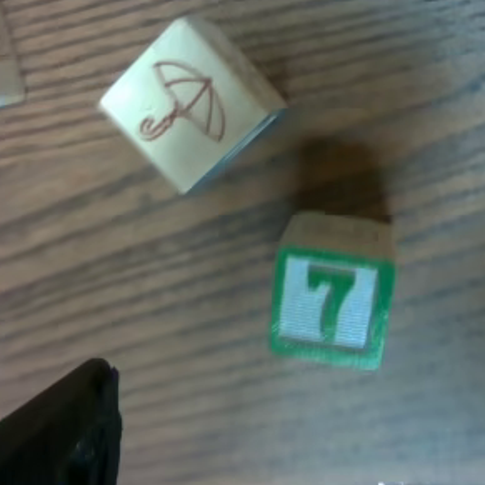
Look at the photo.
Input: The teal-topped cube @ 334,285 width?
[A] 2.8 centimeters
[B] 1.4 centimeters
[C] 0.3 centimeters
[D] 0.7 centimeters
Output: [A] 2.8 centimeters
